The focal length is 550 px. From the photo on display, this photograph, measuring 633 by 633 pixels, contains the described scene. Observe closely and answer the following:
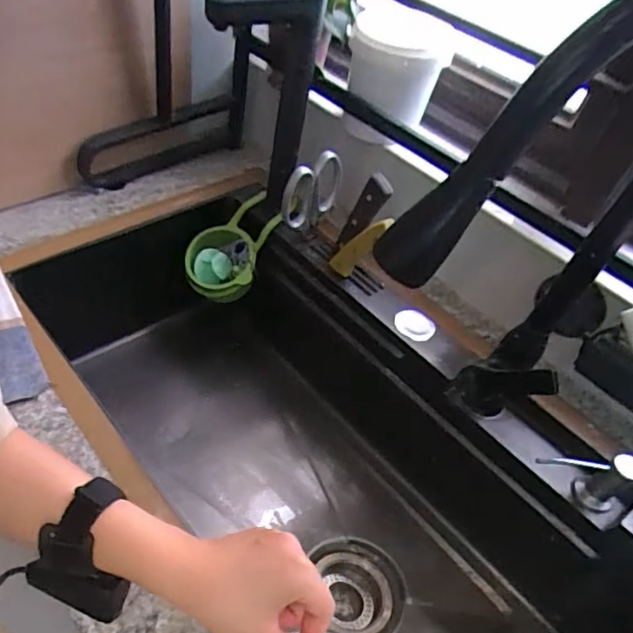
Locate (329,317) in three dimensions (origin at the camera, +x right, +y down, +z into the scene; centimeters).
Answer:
(1.3, 0.7, 79.0)

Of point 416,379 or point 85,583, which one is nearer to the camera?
point 85,583

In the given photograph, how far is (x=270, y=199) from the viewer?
78.4 cm

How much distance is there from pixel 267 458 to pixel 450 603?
0.311 m

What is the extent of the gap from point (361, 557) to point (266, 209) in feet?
1.606

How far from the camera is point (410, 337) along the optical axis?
0.695 metres

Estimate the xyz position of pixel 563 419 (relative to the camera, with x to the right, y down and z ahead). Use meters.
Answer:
(0.268, 0.122, 0.653)

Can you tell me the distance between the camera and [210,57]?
2.708ft

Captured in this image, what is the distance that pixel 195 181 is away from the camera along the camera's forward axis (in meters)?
0.842

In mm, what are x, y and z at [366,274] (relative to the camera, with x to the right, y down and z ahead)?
(59, -48, 754)

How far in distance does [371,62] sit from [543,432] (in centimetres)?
47.1

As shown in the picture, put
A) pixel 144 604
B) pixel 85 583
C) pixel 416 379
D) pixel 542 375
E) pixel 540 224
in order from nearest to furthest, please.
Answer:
pixel 85 583
pixel 144 604
pixel 542 375
pixel 540 224
pixel 416 379

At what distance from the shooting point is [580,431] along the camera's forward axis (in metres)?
0.646

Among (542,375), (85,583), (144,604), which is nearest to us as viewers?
(85,583)

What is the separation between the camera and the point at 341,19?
76.2cm

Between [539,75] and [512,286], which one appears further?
[512,286]

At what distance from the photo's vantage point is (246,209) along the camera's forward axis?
2.634ft

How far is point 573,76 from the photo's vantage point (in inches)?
13.87

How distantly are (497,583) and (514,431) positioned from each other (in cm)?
20.0

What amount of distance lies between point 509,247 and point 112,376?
0.570 meters

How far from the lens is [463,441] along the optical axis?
690 millimetres

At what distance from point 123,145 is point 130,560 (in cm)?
62.5
